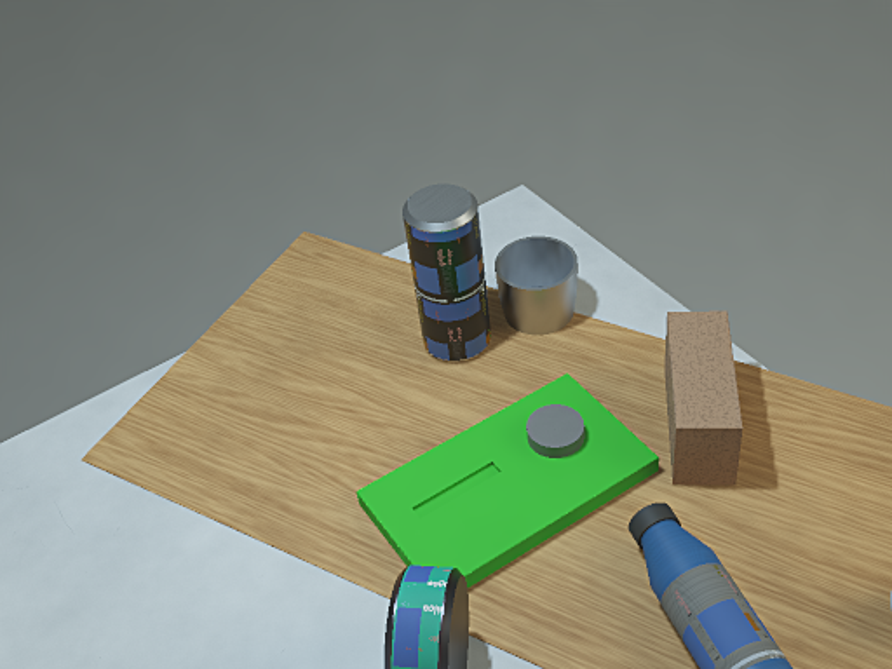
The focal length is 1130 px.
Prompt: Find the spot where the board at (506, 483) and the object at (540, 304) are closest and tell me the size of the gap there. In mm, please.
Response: 55 millimeters

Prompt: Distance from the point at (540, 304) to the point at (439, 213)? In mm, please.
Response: 118 millimeters

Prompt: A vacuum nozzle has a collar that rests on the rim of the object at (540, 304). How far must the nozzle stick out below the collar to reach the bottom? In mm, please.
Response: 46 millimeters

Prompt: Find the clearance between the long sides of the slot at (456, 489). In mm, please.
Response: 11 millimeters

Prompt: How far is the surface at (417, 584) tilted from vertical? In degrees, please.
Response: 73°

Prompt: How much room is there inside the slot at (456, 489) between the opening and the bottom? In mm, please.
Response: 4 millimeters

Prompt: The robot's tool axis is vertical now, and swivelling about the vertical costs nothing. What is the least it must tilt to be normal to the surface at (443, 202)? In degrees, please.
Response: 0°

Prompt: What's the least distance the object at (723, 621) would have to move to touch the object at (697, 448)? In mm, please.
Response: 38 millimeters

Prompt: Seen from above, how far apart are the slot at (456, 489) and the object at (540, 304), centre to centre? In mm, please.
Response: 196 millimeters

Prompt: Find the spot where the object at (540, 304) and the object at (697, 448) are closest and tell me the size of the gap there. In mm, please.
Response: 83 millimeters

